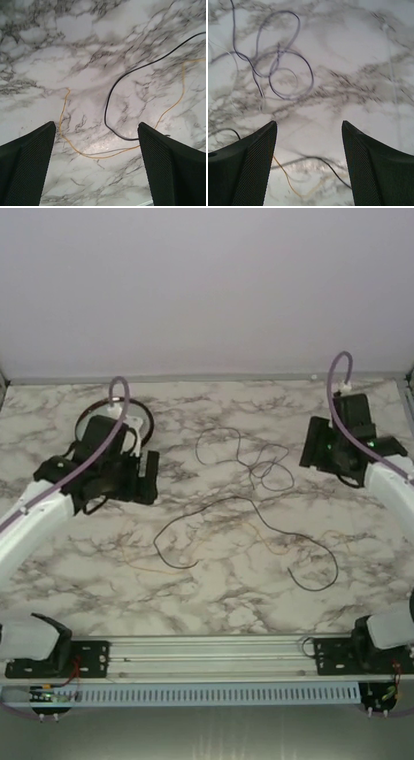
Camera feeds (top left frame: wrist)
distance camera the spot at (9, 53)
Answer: Somewhere near 25.8 cm.
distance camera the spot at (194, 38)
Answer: Somewhere near 30.2 cm.
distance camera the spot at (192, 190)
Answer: Somewhere near 6.6 cm.
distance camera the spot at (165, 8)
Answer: Somewhere near 28.4 cm.
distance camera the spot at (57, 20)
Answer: Somewhere near 26.0 cm.
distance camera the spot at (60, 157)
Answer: Somewhere near 30.3 cm.
